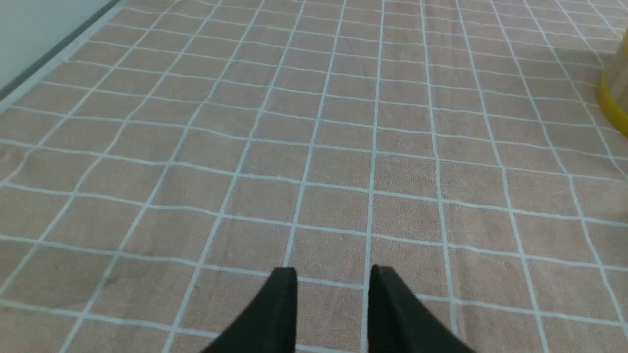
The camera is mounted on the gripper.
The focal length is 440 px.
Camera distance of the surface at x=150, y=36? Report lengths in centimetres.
44.2
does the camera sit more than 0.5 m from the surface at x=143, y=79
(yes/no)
no
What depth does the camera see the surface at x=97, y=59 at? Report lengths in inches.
15.8
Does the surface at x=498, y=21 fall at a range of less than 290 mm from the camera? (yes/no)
no
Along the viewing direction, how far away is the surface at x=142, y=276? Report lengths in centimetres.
23.8
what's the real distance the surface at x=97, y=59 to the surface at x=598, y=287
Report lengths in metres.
0.425
